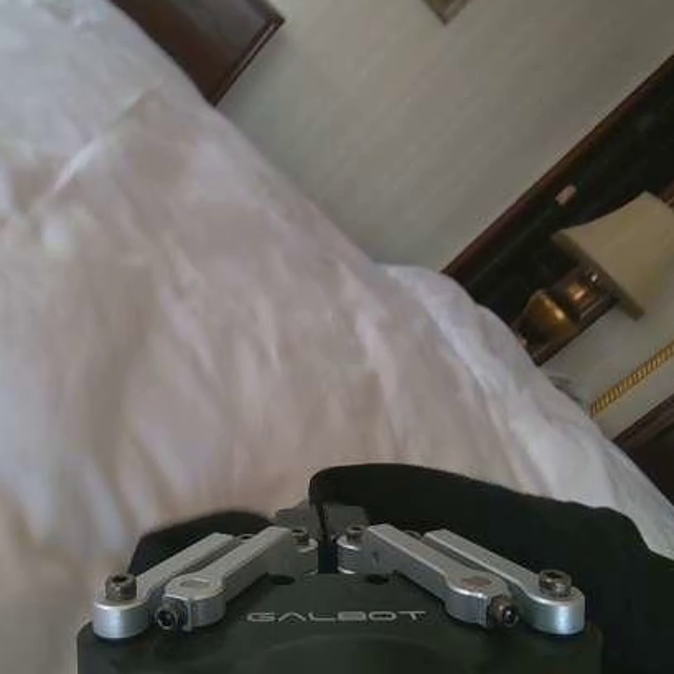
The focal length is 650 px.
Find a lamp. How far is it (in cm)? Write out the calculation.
Location: (628, 246)
Edge pixels: (597, 275), (665, 204)
Apparent span = √((665 − 597)² + (275 − 204)²) = 98 px
True span ≈ 33.5 cm
Depth = focal length × true span / apparent span = 650 × 33.5 / 98 = 222.2 cm
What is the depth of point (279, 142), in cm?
320.3
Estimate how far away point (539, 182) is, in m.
3.322
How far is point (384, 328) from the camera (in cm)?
87.8
